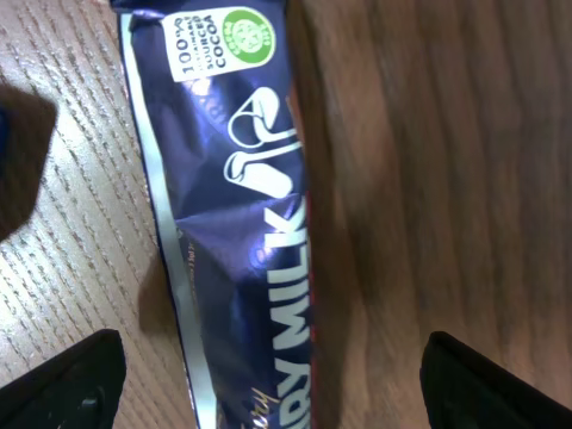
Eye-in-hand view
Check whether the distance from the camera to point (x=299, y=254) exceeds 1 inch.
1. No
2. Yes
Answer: 2
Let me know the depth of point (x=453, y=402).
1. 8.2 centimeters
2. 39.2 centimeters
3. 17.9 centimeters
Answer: 1
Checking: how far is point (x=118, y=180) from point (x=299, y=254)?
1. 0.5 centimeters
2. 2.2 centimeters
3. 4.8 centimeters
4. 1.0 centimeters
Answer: 3
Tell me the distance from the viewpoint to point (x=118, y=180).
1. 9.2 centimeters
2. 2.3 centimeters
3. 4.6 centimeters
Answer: 1
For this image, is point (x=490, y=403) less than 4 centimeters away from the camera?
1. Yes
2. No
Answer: 2
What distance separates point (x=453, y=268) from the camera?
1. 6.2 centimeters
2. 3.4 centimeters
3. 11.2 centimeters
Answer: 3
